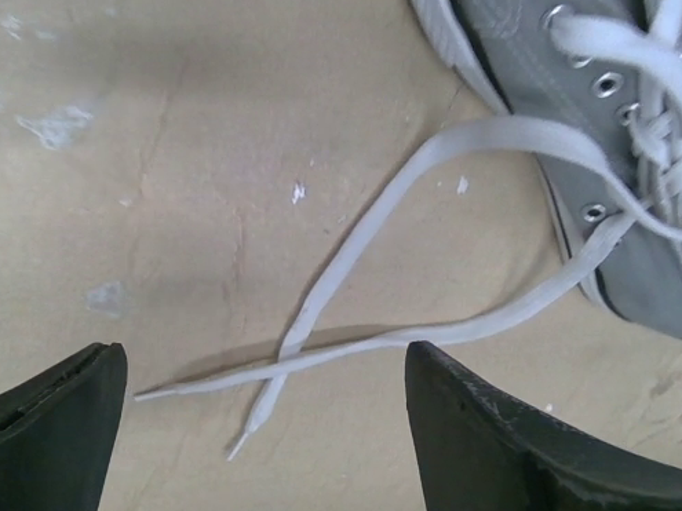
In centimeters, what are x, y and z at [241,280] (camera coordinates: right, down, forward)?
(-4.1, 1.0, 23.9)

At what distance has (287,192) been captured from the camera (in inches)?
8.94

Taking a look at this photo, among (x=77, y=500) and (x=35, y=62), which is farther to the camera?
(x=35, y=62)

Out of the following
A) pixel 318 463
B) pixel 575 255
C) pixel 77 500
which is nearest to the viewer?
pixel 77 500

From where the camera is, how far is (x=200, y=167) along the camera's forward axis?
8.31 inches

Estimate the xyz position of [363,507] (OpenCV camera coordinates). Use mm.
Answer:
(12, 144, 339)

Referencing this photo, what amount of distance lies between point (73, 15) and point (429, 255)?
168 mm

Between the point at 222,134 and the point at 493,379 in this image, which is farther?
the point at 493,379

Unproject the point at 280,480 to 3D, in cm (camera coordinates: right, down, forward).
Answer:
(-3.2, 11.6, 30.5)

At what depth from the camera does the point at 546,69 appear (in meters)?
0.193

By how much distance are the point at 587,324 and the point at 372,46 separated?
19.7 cm

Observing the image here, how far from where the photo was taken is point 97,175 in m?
0.199

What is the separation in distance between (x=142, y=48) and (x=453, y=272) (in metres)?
0.163

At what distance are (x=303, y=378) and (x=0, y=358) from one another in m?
0.129

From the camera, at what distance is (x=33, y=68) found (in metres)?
0.177

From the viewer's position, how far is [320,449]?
0.304 meters

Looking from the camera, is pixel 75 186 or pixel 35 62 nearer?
pixel 35 62

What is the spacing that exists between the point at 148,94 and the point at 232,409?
0.149 m

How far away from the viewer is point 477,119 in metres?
0.232

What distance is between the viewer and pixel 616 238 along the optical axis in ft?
0.747

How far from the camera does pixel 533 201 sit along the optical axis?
27.0cm

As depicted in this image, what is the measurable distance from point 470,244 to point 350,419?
0.349 feet

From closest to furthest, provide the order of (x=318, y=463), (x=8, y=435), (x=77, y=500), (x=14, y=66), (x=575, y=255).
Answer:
(x=8, y=435), (x=77, y=500), (x=14, y=66), (x=575, y=255), (x=318, y=463)
